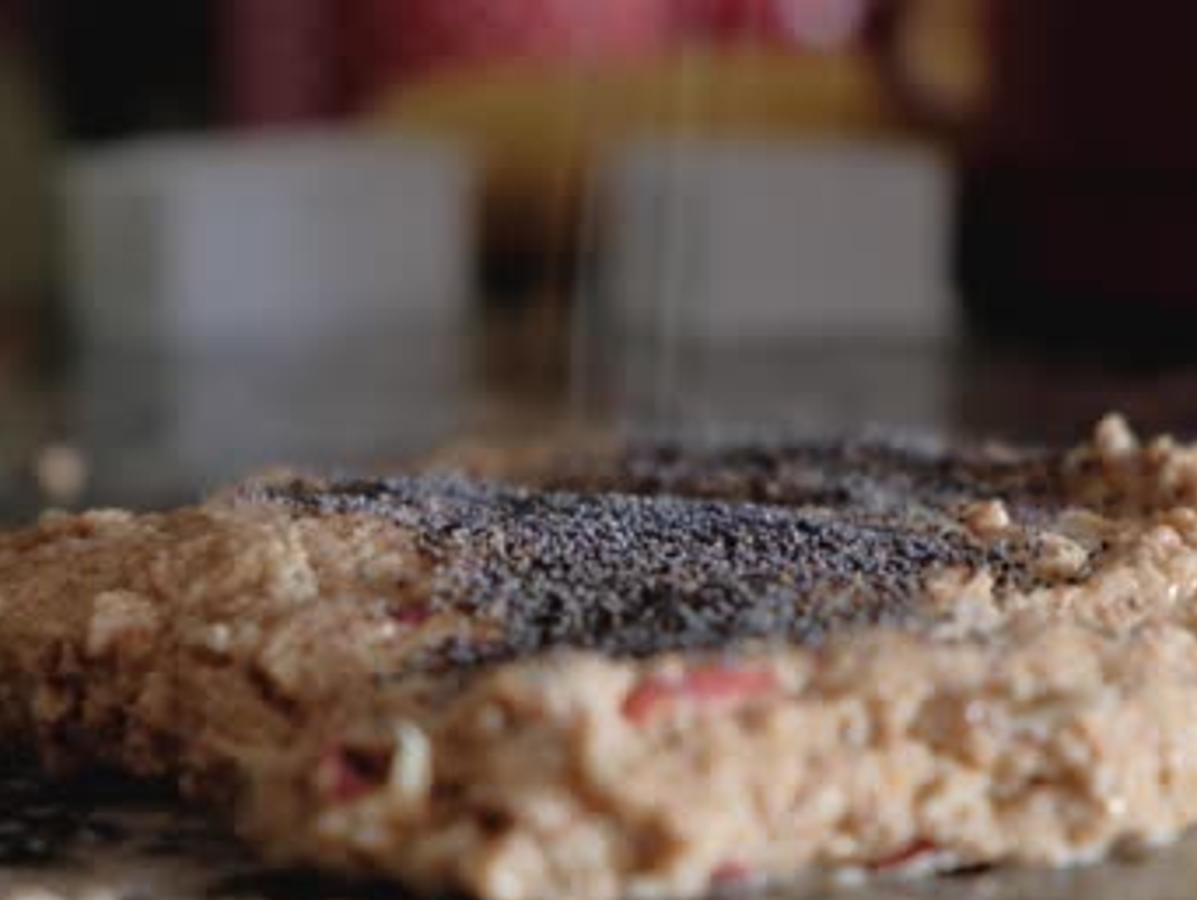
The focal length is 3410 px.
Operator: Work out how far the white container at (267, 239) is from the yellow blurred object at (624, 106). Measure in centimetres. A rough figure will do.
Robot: I get 13 centimetres.
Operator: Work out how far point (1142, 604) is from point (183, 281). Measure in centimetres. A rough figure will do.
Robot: I get 39 centimetres.
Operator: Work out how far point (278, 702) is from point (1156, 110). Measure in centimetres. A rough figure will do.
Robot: I get 33 centimetres.
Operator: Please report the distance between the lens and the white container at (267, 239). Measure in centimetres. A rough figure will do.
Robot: It's roughly 81 centimetres from the lens.
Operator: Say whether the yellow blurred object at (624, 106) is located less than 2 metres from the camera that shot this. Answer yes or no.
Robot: yes
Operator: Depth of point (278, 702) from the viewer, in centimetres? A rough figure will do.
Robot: 44 centimetres from the camera.
